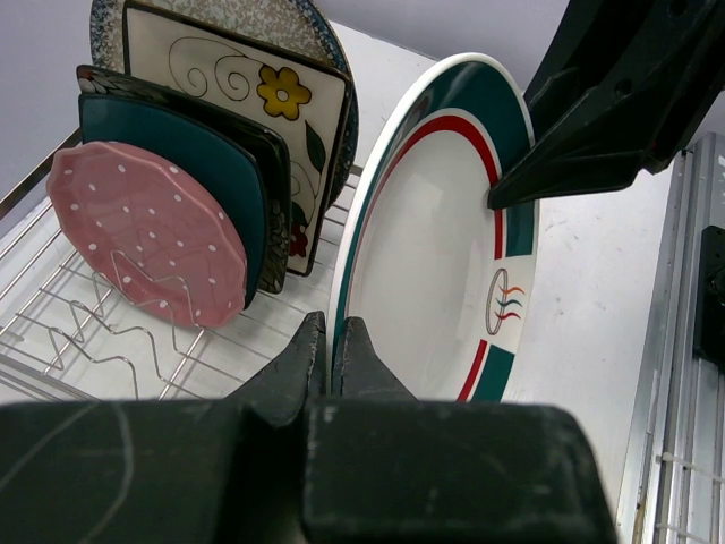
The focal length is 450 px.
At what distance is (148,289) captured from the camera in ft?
1.464

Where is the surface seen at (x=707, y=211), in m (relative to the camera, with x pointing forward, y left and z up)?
(0.609, -0.490, 0.090)

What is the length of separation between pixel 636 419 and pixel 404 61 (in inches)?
23.30

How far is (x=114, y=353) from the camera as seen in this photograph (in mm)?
446

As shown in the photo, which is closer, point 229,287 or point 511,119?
point 511,119

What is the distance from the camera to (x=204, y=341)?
46.1 cm

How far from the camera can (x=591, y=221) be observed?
0.585 meters

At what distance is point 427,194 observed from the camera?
7.88 inches

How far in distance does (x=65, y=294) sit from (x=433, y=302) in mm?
425

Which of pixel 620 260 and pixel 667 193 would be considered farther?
pixel 667 193

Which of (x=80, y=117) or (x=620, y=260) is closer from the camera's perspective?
(x=80, y=117)

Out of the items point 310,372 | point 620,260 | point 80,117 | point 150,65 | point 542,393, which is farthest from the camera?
point 620,260

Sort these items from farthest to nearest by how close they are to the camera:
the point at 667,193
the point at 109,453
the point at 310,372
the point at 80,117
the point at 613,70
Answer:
the point at 667,193 → the point at 80,117 → the point at 613,70 → the point at 310,372 → the point at 109,453

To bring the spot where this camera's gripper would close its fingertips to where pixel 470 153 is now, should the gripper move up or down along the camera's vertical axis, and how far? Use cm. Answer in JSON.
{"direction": "up", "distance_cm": 7.7}

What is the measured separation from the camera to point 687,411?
0.472 meters

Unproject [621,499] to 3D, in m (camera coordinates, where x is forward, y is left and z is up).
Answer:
(0.425, -0.259, -0.216)

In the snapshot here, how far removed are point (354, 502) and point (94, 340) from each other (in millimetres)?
499

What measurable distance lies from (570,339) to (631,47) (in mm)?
374

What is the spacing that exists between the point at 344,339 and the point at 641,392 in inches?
19.39

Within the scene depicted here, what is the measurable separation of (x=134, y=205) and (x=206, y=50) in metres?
0.143

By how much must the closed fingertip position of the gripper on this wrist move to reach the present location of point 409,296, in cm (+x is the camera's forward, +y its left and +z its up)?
(5.3, -3.1, 0.8)

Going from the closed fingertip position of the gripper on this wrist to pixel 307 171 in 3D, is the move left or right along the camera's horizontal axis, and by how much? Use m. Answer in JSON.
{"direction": "left", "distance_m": 0.037}

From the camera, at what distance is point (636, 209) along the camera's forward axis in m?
0.601

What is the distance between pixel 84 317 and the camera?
0.459 meters

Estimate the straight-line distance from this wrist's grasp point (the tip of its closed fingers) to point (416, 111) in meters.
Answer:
0.078

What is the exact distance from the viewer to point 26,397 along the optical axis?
1.372ft

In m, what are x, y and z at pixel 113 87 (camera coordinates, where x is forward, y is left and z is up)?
(0.350, 0.191, 0.150)
